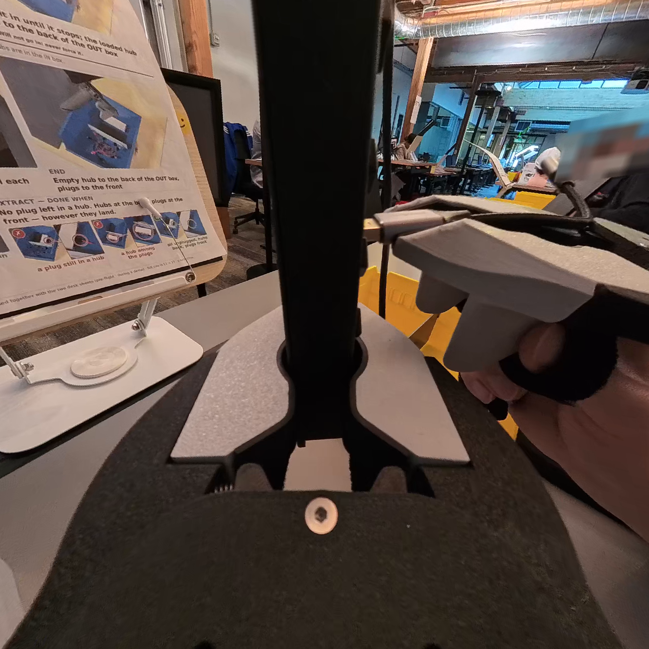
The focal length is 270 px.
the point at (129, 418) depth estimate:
32 cm
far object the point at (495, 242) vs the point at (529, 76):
The point at (529, 76)
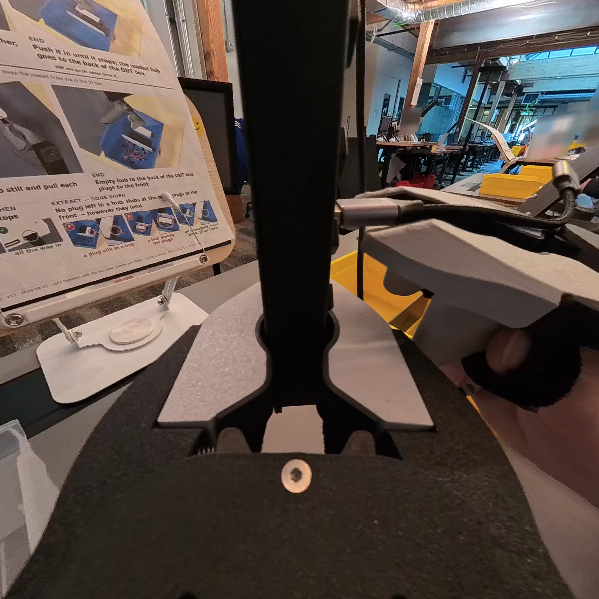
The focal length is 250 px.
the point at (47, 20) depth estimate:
25 cm
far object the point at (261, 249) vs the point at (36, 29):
The point at (36, 29)
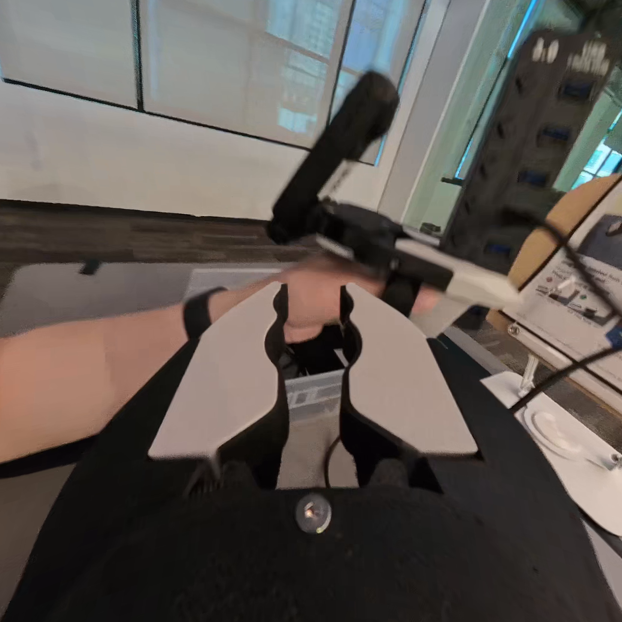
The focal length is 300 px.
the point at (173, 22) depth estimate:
196 cm
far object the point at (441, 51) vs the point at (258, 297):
The point at (441, 51)
